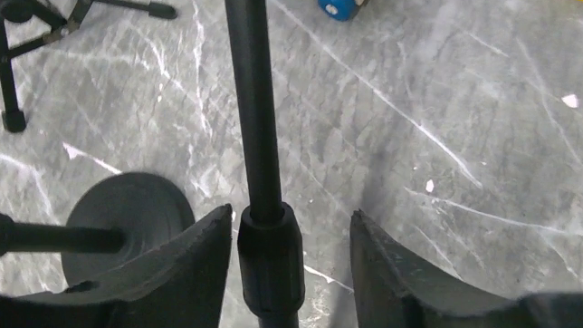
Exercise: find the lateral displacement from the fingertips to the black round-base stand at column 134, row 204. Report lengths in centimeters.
12.6 centimeters to the left.
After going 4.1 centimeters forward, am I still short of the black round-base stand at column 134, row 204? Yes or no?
Yes.
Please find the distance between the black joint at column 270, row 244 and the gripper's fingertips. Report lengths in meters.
About 0.019 meters.
